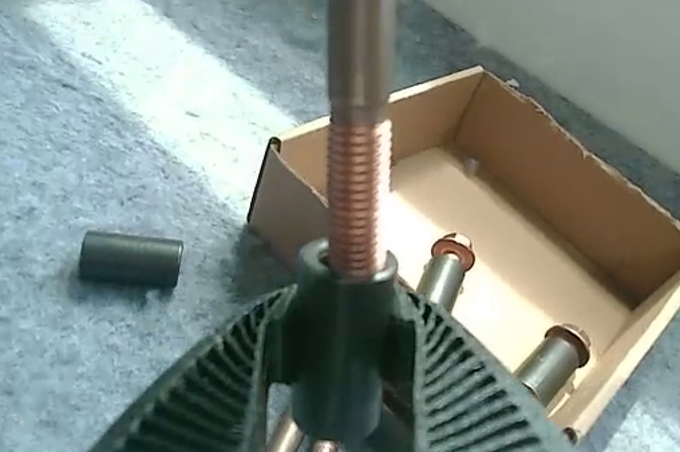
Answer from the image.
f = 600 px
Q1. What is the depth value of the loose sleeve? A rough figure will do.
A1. 22 cm or so.

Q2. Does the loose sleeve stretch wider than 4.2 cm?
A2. no

